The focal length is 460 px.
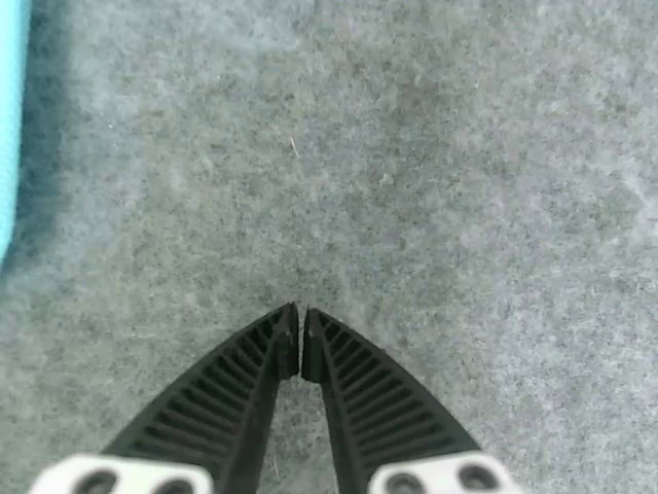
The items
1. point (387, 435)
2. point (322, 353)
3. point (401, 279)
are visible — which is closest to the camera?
point (387, 435)

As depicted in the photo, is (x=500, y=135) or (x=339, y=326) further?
(x=500, y=135)

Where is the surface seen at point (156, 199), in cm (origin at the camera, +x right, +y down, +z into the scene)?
(-4.8, -1.3, 12.3)

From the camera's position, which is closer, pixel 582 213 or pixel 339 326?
pixel 339 326

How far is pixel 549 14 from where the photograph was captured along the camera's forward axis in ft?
0.498

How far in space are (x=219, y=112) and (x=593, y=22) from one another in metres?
0.127

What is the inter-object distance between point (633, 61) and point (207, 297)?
160 mm

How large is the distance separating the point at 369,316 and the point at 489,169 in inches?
2.35

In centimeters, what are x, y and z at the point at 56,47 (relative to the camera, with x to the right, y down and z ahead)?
(-7.3, -5.2, 12.0)

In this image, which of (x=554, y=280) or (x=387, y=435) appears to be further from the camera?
(x=554, y=280)

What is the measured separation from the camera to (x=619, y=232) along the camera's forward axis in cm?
15.4

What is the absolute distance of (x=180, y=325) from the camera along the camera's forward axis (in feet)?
0.406

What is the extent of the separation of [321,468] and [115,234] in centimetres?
8.4

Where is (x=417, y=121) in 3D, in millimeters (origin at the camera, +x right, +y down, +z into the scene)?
(24, -38, 141)

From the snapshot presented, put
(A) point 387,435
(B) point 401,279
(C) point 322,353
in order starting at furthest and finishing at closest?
(B) point 401,279, (C) point 322,353, (A) point 387,435

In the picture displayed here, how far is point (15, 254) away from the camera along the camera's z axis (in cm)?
11.6

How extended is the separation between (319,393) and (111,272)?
64 millimetres

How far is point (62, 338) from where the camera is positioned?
0.118 metres

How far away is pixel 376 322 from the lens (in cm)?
13.5

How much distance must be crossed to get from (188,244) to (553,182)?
0.114 metres

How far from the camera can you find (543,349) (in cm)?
14.7

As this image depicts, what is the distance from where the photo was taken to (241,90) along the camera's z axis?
12.9 centimetres

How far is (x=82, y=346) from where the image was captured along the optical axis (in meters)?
0.119
